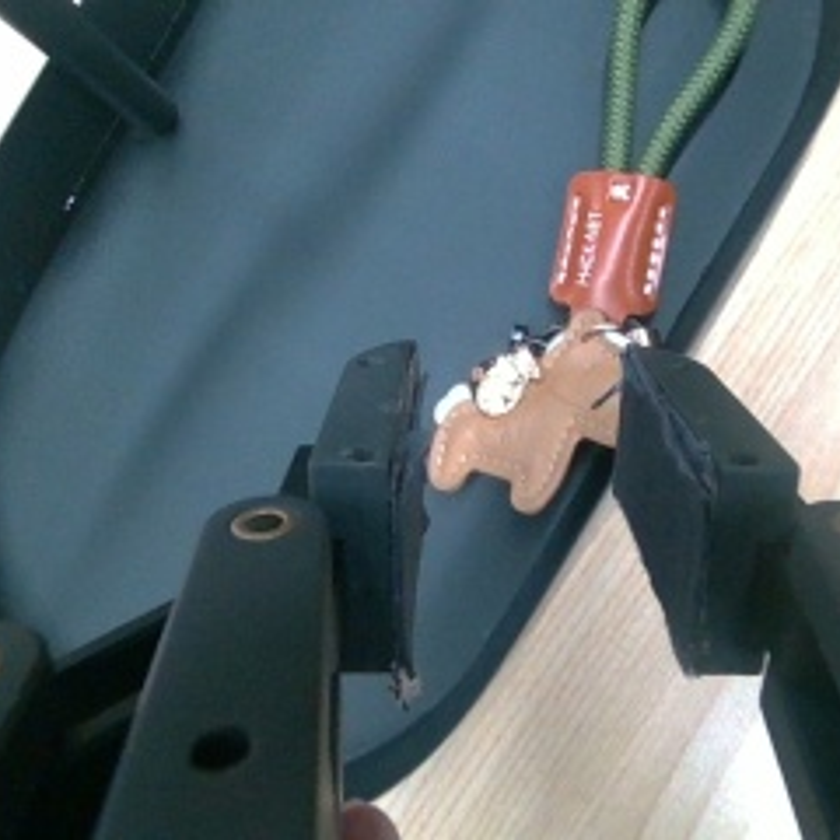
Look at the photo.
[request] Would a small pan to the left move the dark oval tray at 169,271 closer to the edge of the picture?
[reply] no
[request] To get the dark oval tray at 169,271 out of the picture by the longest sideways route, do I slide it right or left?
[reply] right
